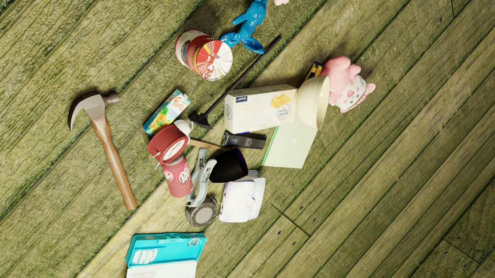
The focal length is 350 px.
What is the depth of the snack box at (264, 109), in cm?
97.7
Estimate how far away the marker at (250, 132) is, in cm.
102.6
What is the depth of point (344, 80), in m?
1.064
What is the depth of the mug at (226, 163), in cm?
100.0
